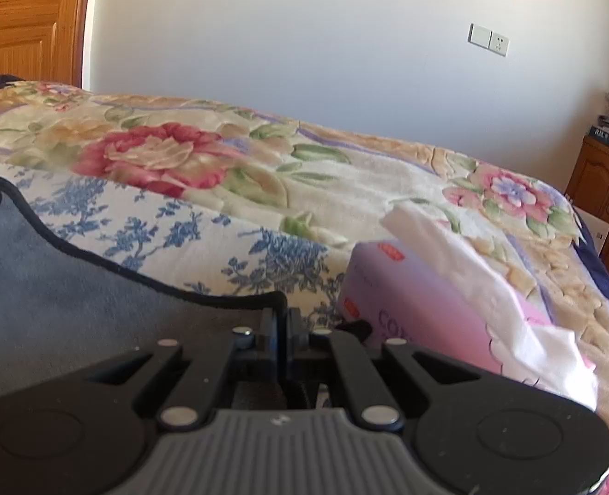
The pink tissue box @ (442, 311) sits 162 millimetres from the camera.
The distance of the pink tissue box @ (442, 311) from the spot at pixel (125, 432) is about 152 millimetres.
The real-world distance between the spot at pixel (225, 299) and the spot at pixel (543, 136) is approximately 1581 millimetres.
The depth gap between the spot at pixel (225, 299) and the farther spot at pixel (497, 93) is 958 millimetres.
